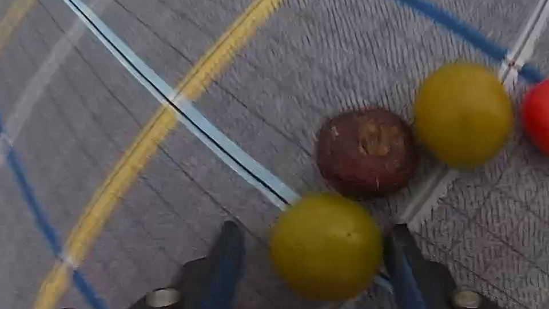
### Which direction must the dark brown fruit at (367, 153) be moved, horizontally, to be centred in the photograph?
left

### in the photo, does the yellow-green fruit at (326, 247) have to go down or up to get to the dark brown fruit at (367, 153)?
up

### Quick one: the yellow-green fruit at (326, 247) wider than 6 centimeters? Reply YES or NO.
NO

